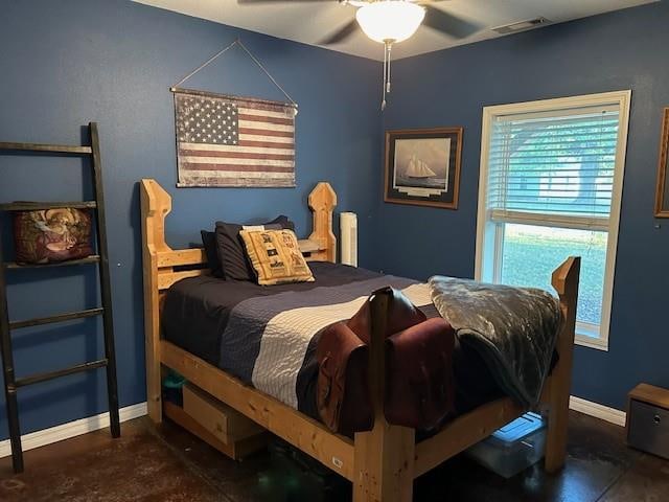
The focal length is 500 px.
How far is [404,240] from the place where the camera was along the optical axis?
4.18 m

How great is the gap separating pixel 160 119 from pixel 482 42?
2.25 m

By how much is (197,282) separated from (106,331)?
54 centimetres

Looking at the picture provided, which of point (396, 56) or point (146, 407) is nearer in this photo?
point (146, 407)

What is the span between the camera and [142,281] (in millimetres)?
3021

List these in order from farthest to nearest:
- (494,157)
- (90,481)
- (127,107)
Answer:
(494,157), (127,107), (90,481)

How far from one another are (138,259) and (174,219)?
1.08ft

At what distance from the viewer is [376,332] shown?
5.27 feet

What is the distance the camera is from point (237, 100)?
3.29 m

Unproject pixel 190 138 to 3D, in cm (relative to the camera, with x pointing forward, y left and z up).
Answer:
(310, 89, 70)

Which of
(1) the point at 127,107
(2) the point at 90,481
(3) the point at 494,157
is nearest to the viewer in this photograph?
(2) the point at 90,481

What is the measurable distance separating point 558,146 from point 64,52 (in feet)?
9.74

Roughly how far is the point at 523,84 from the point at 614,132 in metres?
0.67

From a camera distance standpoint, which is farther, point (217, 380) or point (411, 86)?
point (411, 86)

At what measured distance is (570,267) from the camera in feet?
7.63

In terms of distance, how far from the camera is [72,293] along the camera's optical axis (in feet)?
9.03

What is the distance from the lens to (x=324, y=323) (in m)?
2.04

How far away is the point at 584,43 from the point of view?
3.01m

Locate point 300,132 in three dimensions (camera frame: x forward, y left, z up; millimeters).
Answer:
(3689, 251, 877)

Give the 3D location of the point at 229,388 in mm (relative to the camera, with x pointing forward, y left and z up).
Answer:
(2395, 504, -660)

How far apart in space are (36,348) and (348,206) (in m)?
2.41

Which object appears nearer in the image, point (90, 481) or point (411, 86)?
point (90, 481)

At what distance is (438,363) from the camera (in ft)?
5.50
